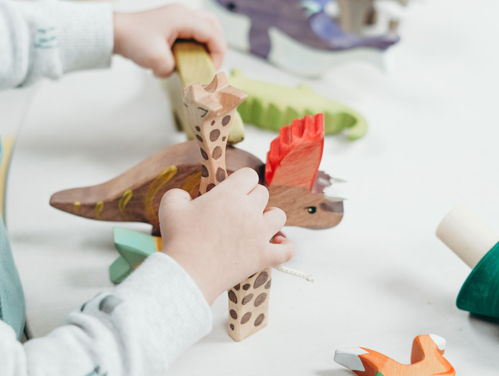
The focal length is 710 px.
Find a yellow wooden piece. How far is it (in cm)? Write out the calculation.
Location: (189, 75)
Endpoints: (177, 42), (229, 144)
Size in pixels = sqrt((229 - 177)^2 + (144 - 42)^2) = 114 px
Actual size ≈ 8.0 cm
Distance = focal length * actual size / size in pixels = 710 * 8.0 / 114 = 49.8 cm
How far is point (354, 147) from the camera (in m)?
0.547
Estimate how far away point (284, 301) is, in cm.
42.8
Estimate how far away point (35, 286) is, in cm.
42.9
